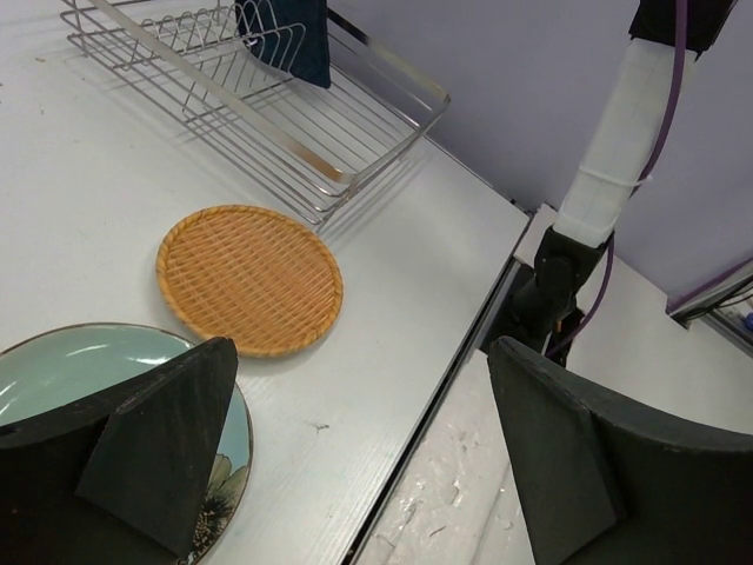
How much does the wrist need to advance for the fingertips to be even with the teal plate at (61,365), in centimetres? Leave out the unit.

8.7

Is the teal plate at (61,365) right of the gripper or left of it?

left

